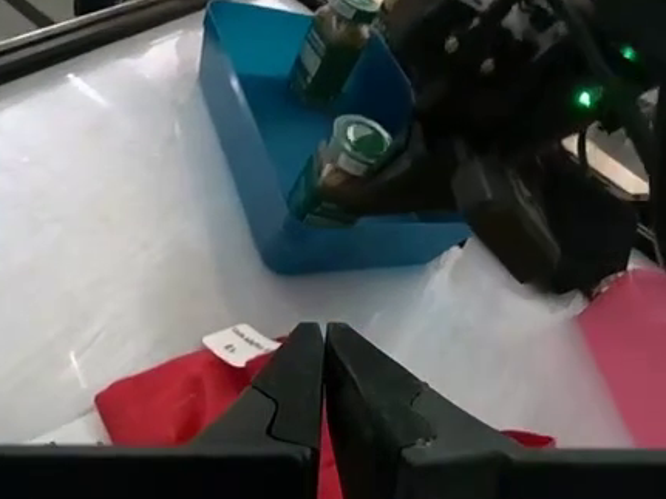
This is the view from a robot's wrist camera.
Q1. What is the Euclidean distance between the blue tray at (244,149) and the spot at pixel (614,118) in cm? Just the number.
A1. 23.1

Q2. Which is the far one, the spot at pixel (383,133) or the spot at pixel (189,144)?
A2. spot at pixel (189,144)

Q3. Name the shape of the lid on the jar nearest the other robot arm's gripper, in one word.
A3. Round

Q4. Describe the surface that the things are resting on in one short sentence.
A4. They are resting on a shiny, whitish surface.

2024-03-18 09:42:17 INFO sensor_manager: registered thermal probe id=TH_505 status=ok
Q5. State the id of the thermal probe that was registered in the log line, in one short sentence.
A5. The registered thermal probe's id is TH_505.

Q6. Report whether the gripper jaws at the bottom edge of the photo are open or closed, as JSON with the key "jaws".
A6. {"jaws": "closed"}

